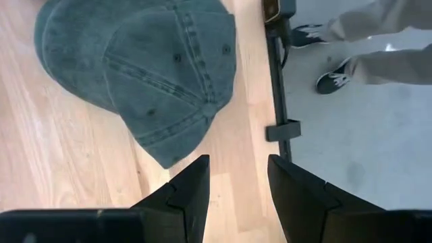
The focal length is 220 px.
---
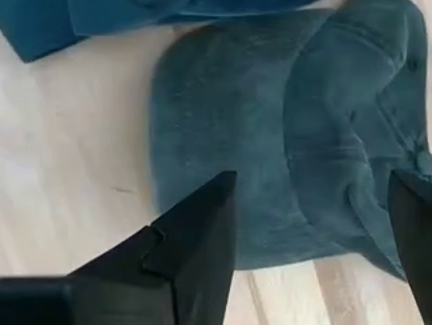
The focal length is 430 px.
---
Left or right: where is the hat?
right
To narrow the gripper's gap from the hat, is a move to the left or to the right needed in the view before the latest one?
left
